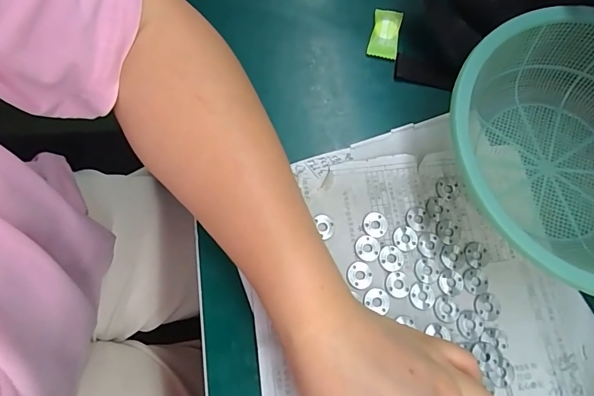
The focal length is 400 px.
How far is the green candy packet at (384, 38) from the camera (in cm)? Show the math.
Edge pixels: (390, 10), (380, 58)
Real span ≈ 4.0 cm
Apparent span = √((390 - 380)² + (58 - 10)²) = 49 px
Distance = focal length × real span / apparent span = 400 × 4.0 / 49 = 32.7 cm
